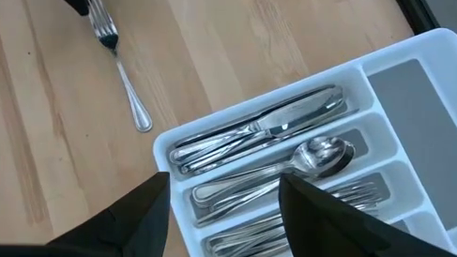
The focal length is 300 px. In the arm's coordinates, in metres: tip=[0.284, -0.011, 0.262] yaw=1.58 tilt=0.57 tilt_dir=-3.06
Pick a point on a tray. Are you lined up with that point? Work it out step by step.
Tray: at (421, 64)
Spot straight below the gripper: (216, 190)
Offset right in the picture ≈ 0.275 m
Offset up in the picture ≈ 0.164 m
Picture right, in the arm's axes = (cos(yaw), sin(yaw)) = (cos(1.58), sin(1.58)) = (-0.009, 1.000)
Picture up, in the arm's axes = (-sin(yaw), cos(yaw)) = (-1.000, -0.009)
Move = offset right × picture right + offset up × picture up = 0.275 × (-0.009, 1.000) + 0.164 × (-1.000, -0.009) = (-0.166, 0.274) m
New position = tip + move = (0.284, -0.011) + (-0.166, 0.274) = (0.118, 0.263) m
Length of the move = √((-0.166)² + 0.274²) = 0.320 m
Lined up (within 0.02 m)? 0.320 ≥ 0.02, so no
